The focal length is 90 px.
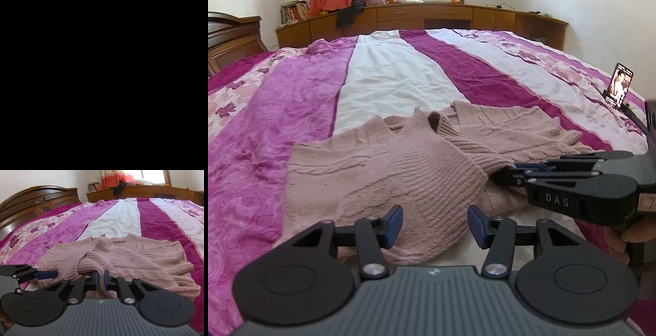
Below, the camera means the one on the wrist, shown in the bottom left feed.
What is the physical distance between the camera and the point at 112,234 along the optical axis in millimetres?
384

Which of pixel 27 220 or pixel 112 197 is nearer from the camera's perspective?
pixel 27 220

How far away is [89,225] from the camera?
1.708ft

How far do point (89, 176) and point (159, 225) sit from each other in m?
2.869

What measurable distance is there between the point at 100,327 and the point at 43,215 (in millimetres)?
1108

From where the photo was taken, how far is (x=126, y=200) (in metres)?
1.175

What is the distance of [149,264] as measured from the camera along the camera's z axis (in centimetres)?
16.0

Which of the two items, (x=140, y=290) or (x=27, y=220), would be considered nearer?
(x=140, y=290)

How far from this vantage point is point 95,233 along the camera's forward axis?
1.429 feet

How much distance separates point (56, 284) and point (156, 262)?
19.0 cm

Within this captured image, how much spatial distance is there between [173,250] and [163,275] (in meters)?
0.127

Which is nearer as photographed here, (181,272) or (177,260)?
(181,272)

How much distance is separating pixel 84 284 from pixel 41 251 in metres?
0.425

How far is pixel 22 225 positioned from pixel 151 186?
2.493 meters

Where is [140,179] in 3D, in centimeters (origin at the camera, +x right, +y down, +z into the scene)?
(102.3, -187.8, 186.9)

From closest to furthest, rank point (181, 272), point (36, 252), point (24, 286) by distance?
point (181, 272), point (24, 286), point (36, 252)

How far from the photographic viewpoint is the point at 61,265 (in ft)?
0.688

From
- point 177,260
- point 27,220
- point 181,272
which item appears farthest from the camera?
point 27,220

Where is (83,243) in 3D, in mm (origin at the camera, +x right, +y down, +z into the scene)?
(-71, -25, 363)

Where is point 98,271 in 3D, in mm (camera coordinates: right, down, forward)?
(-5, 31, 133)

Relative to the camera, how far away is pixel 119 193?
6.471ft

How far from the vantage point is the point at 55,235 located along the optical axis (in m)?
0.476

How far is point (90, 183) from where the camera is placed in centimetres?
225.0
